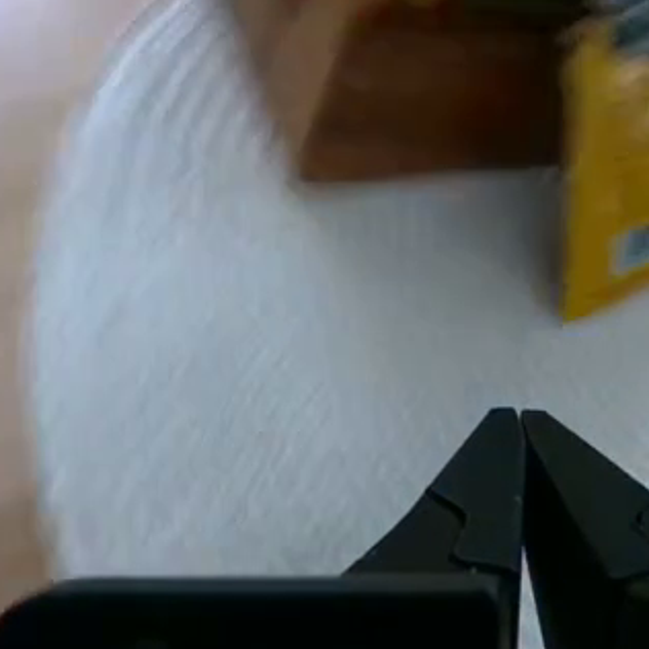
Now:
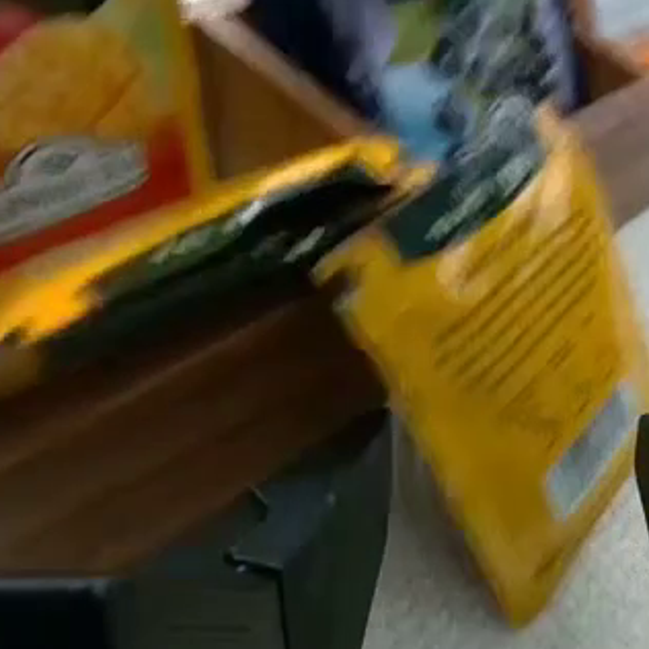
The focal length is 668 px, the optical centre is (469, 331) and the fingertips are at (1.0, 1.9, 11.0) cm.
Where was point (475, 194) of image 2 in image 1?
out of view
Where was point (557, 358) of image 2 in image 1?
out of view
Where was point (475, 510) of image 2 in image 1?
[575, 233]
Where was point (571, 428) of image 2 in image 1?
[642, 218]
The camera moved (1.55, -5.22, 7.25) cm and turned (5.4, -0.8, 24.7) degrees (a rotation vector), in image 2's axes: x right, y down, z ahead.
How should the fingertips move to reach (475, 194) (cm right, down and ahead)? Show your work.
In image 1: out of view, so can't triangulate
Depth by eye ≈ 10.5 cm
Right of the camera = (x - centre x) * depth / focal length = (475 - 469) * 10.5 / 668 = 0.1 cm
Down from the camera = (y - centre y) * depth / focal length = (194 - 331) * 10.5 / 668 = -2.2 cm
Offset = (right, down, depth) - fingertips = (0.1, -2.2, 10.5) - (1.0, 1.9, 11.0) = (-0.9, -4.1, -0.5) cm
Between the fingers? no
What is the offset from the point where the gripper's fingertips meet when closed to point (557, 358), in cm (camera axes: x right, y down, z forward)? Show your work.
In image 1: out of view, so can't triangulate
Depth by eye ≈ 11.7 cm
Right of the camera = (x - centre x) * depth / focal length = (557 - 469) * 11.7 / 668 = 1.5 cm
Down from the camera = (y - centre y) * depth / focal length = (358 - 331) * 11.7 / 668 = 0.5 cm
Offset = (right, down, depth) - fingertips = (1.5, 0.5, 11.7) - (1.0, 1.9, 11.0) = (0.5, -1.4, 0.7) cm
Between the fingers? maybe
